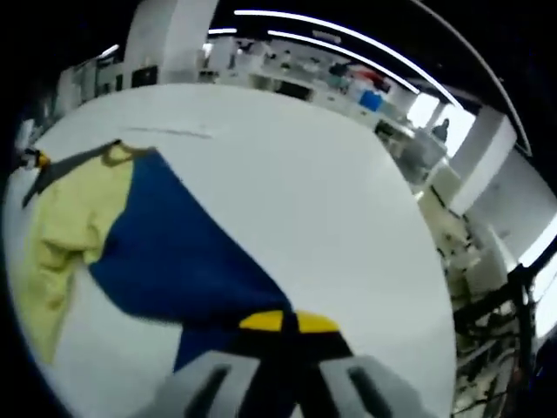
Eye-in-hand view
For pixel (x=237, y=110) and pixel (x=376, y=310), how much farther from the camera is the first?
A) 6 in
B) 10 in
B
Distance, pixel (x=399, y=88) to pixel (x=237, y=110)?
A) 268 in
B) 442 in
C) 162 in
A
Camera distance of pixel (x=385, y=164)?
A) 8 in
B) 37 in
C) 17 in
C
Who's farther from the camera here, pixel (x=399, y=88) or pixel (x=377, y=204)?
A) pixel (x=399, y=88)
B) pixel (x=377, y=204)
A
Estimate depth: pixel (x=346, y=273).
A) 7 in
B) 4 in
A
From where this photo was taken, how far away is pixel (x=257, y=239)?
A) 7 in
B) 4 in
A
